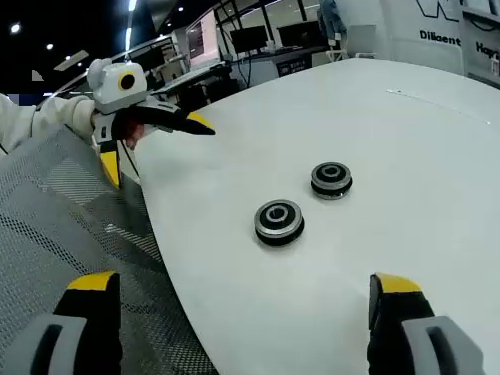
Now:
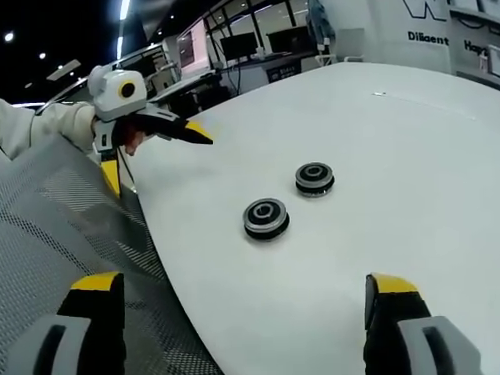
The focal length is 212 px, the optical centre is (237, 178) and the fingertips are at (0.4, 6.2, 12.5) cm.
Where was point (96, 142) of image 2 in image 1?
[95, 134]
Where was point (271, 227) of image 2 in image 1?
[285, 233]
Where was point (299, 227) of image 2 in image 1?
[314, 231]
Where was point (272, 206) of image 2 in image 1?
[286, 209]
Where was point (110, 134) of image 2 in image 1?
[110, 126]
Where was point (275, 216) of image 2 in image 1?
[290, 220]
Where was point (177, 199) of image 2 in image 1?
[182, 194]
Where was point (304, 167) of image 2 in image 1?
[320, 167]
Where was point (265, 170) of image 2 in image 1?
[276, 168]
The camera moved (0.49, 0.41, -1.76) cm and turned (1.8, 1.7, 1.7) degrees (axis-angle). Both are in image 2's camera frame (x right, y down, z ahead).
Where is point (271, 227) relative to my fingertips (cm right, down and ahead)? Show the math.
Same point in image 1: (285, 233)
Lens distortion: small
Corrected for the turn = (285, 233) rotated by (-1.8, -1.7, -1.7) degrees = (281, 238)
Shift in y = 238 − 227 = 11 px
Pixels from centre = 238 − 178 = 60 px
Depth = (focal length × move down − pixels from centre × move ahead) / shift = (212 × 0.41 − 60 × (-1.76)) / 11 = (86.92 − (-105.6)) / 11 = 192.52 / 11 = 17.5 cm
Right of the camera ≈ 2.8 cm
Down from the camera ≈ 4.2 cm
Offset = (right, down, depth) − fingertips = (2.8, 4.2, 17.5) − (0.4, 6.2, 12.5) = (2.4, -2.0, 5.0) cm
If I closed now, would that point be between the fingertips? no
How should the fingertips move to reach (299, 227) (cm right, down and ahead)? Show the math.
Same point in image 1: (314, 231)
Lens distortion: too large to triangulate
Estimated depth ≈ 19.1 cm
Right of the camera ≈ 5.8 cm
Down from the camera ≈ 4.7 cm
Offset = (right, down, depth) − fingertips = (5.8, 4.7, 19.1) − (0.4, 6.2, 12.5) = (5.4, -1.5, 6.6) cm
If I closed now, would that point be between the fingertips? no
